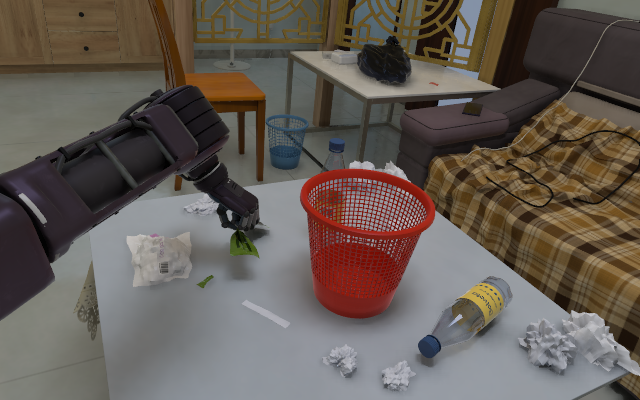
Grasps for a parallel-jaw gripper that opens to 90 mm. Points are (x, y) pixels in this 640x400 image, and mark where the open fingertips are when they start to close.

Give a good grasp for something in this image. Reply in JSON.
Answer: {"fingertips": [[411, 346], [444, 358]]}

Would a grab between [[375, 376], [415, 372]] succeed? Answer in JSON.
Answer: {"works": true}

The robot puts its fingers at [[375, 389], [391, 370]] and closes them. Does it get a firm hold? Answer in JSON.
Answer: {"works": false, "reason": "finger_hits_object"}

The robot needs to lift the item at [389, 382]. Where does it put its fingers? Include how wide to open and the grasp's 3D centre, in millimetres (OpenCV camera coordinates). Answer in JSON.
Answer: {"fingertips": [[372, 377], [420, 375]], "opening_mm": 77, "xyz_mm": [118, 271, 721]}

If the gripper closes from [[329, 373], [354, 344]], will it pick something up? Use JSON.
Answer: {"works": true}

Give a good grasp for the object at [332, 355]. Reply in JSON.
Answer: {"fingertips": [[326, 348], [361, 373]]}

